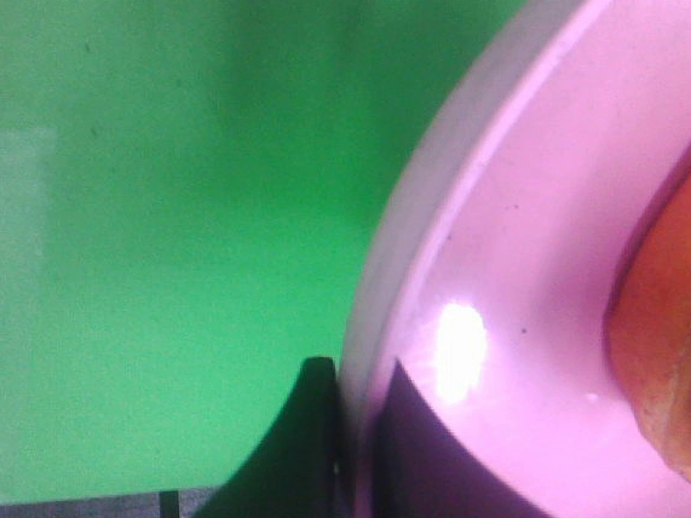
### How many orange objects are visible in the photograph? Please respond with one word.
One

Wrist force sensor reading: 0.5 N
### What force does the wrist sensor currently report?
0.5 N

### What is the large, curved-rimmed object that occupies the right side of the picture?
A pink plate or bowl

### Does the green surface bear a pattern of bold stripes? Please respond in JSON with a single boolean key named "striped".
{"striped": false}

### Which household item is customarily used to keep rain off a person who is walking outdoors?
An umbrella

### Estimate the camera's range to the pink plate located at (518, 277).
13.4 centimetres

